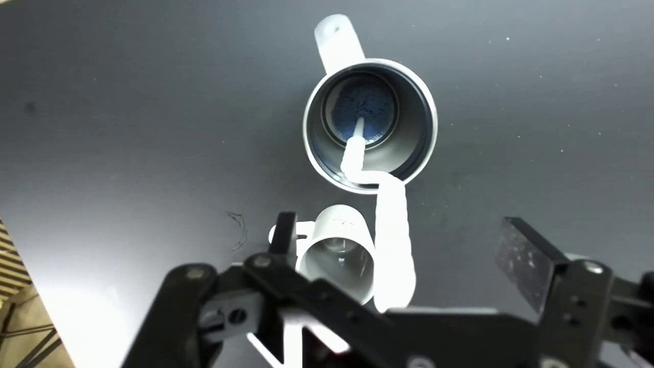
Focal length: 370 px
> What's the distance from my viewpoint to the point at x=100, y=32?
Roughly 453 mm.
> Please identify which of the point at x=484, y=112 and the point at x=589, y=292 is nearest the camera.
It looks like the point at x=589, y=292 is nearer.
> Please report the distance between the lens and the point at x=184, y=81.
The depth is 461 mm.
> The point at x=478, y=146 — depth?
Depth: 460 mm.
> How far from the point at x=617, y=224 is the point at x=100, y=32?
Roughly 683 mm in a straight line.
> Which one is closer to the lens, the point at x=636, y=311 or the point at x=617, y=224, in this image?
Going with the point at x=636, y=311.
